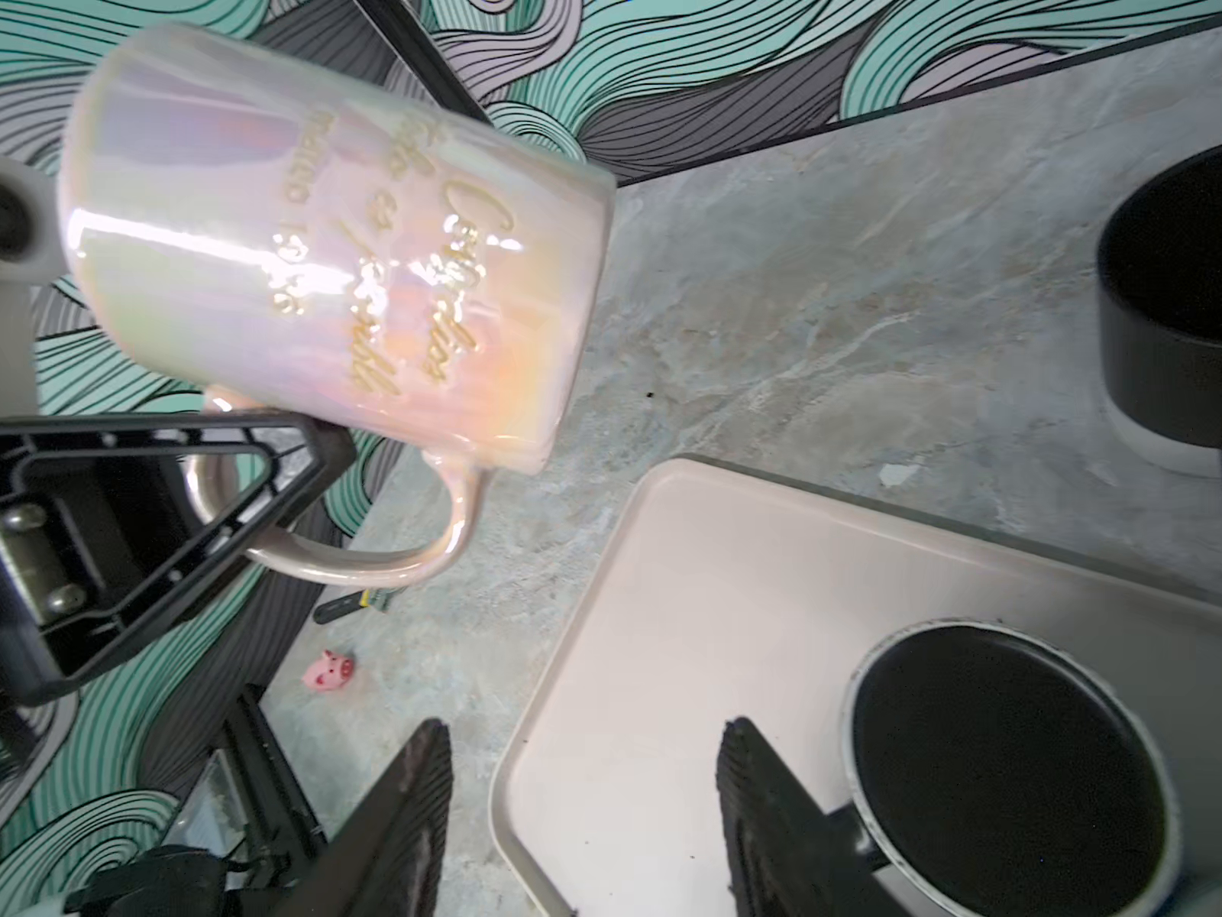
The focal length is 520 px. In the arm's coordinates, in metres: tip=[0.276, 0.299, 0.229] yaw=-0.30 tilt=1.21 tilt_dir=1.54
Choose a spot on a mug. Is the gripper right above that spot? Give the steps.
Mug: pixel (334, 253)
Spot straight below the gripper: (849, 834)
Offset right in the picture ≈ -0.020 m
Offset up in the picture ≈ 0.083 m
Picture right, in the arm's axes = (cos(yaw), sin(yaw)) = (cos(-0.30), sin(-0.30)) = (0.955, -0.296)
Picture up, in the arm's axes = (-sin(yaw), cos(yaw)) = (0.296, 0.955)
Move = offset right * picture right + offset up * picture up = -0.020 * (0.955, -0.296) + 0.083 * (0.296, 0.955) = (0.005, 0.085) m
New position = tip + move = (0.276, 0.299) + (0.005, 0.085) = (0.281, 0.384) m
Distance to move = sqrt(0.005^2 + 0.085^2) = 0.085 m
Lined up (within 0.02 m)? 0.085 >= 0.02, so no
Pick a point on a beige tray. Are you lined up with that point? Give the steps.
Beige tray: pixel (751, 584)
Spot straight below the gripper: (849, 834)
Offset right in the picture ≈ -0.020 m
Offset up in the picture ≈ 0.118 m
Picture right, in the arm's axes = (cos(yaw), sin(yaw)) = (cos(-0.30), sin(-0.30)) = (0.955, -0.296)
Picture up, in the arm's axes = (-sin(yaw), cos(yaw)) = (0.296, 0.955)
Move = offset right * picture right + offset up * picture up = -0.020 * (0.955, -0.296) + 0.118 * (0.296, 0.955) = (0.016, 0.119) m
New position = tip + move = (0.276, 0.299) + (0.016, 0.119) = (0.292, 0.418) m
Distance to move = sqrt(0.016^2 + 0.119^2) = 0.120 m
Lined up (within 0.02 m)? 0.120 >= 0.02, so no
